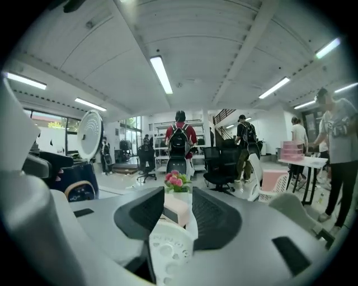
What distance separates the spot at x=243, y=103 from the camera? The depth of the spot at x=243, y=103 is 10 feet.
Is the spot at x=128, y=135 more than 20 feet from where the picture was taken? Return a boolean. False
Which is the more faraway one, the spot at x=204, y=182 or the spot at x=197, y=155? When the spot at x=204, y=182 and the spot at x=197, y=155 are compared by camera distance, the farther is the spot at x=197, y=155.
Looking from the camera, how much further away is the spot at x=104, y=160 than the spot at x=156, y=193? The spot at x=104, y=160 is farther from the camera than the spot at x=156, y=193 by 8 feet.
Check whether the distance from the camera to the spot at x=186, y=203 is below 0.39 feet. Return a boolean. False
